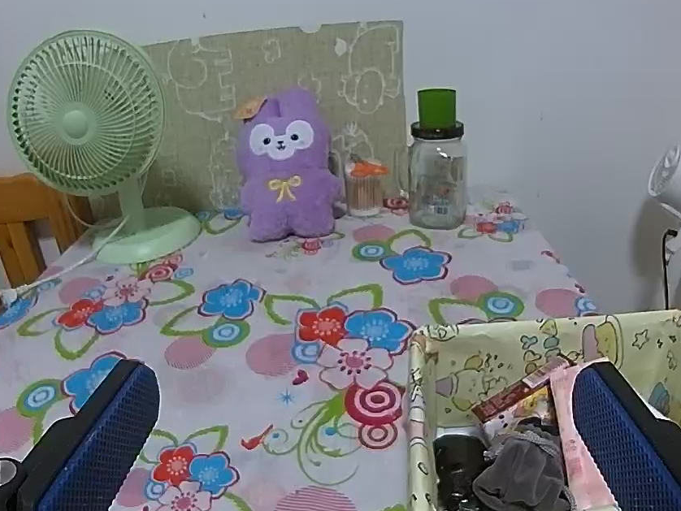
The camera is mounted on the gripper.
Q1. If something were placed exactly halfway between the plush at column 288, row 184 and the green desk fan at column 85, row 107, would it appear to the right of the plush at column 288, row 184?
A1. no

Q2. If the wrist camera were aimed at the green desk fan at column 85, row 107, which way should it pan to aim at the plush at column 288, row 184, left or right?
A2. right

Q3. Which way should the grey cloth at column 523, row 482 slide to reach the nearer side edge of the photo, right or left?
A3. right

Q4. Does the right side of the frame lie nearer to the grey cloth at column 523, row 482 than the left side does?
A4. yes

